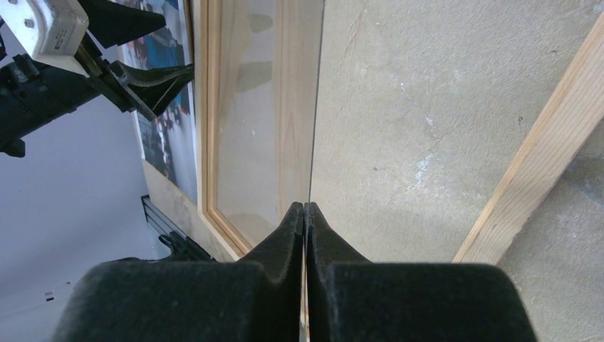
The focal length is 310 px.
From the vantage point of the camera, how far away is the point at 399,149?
20.1 cm

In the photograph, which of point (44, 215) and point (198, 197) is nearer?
point (198, 197)

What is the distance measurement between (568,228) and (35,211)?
0.836 m

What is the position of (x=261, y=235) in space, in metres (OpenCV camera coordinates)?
(-0.055, 0.070, 0.368)

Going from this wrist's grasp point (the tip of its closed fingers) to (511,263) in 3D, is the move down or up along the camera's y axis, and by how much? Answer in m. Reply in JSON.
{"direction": "down", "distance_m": 0.033}

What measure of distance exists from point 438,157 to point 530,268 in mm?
75

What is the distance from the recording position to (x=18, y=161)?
588mm

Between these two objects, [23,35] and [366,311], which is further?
[23,35]

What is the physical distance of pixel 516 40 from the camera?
5.55 inches

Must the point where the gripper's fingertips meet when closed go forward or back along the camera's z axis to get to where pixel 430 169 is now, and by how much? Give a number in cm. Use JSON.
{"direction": "forward", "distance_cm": 3.9}

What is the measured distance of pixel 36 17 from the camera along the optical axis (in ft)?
0.674

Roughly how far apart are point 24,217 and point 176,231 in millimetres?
310

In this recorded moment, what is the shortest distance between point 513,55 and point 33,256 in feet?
2.851

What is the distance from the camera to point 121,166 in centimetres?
71.4

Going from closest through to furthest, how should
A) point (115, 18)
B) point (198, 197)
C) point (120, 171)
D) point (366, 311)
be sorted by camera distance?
point (366, 311)
point (115, 18)
point (198, 197)
point (120, 171)

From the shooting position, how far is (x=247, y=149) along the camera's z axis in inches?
13.43

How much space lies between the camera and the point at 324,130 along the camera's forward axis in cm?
24.8

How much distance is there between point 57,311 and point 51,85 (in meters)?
0.656

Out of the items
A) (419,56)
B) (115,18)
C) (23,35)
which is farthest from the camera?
(115,18)

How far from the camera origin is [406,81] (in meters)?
0.186

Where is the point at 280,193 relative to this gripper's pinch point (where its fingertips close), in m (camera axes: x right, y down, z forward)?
(-0.026, 0.002, 0.166)

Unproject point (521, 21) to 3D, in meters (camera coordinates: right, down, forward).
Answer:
(0.096, -0.070, 0.138)

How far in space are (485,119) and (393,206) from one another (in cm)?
8.3

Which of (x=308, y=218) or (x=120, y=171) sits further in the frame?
(x=120, y=171)

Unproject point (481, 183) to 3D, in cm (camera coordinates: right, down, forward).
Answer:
(9.5, 0.4, 16.9)

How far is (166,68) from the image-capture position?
1.077ft

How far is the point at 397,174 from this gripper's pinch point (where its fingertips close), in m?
0.086
